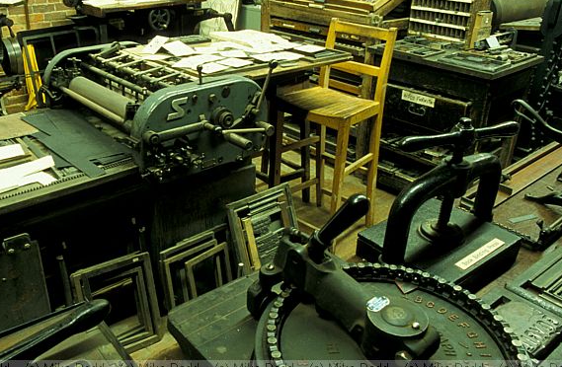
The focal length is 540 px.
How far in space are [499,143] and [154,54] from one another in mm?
2362

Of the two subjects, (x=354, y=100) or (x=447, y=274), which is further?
(x=354, y=100)

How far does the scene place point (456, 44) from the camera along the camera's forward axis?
149 inches

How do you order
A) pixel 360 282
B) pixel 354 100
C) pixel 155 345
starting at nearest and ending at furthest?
pixel 360 282 < pixel 155 345 < pixel 354 100

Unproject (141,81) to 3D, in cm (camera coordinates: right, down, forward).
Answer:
(-61, -45, 230)

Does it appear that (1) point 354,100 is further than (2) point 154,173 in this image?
Yes

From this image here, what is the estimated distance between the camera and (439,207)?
152 cm

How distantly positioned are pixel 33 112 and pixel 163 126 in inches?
37.2

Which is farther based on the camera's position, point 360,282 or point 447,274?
point 447,274

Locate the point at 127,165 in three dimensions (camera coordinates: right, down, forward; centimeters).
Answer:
(-60, -7, 205)

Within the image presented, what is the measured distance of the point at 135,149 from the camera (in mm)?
2009

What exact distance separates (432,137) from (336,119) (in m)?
1.73

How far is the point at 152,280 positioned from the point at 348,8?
2497mm

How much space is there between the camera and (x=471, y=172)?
4.26 feet

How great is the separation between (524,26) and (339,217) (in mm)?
4315

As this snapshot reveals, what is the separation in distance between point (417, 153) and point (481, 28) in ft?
3.20

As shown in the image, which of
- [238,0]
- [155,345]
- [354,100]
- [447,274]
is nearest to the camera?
[447,274]

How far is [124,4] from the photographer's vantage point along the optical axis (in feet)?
13.4

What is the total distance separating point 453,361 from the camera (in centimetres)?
84

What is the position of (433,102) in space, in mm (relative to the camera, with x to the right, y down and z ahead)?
(955, -519, 3519)

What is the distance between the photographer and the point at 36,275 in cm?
190

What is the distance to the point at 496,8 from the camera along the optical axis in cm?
387

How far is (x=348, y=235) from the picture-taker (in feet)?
10.9
